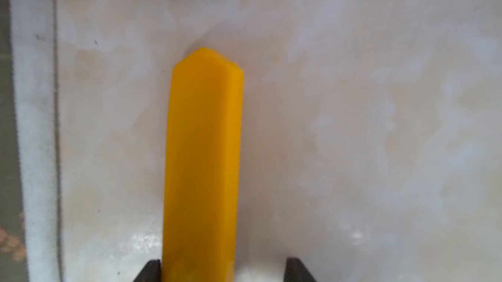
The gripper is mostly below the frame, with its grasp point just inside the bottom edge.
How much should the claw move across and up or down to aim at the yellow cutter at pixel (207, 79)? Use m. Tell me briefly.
Jog 0.005 metres to the left and 0.068 metres up.
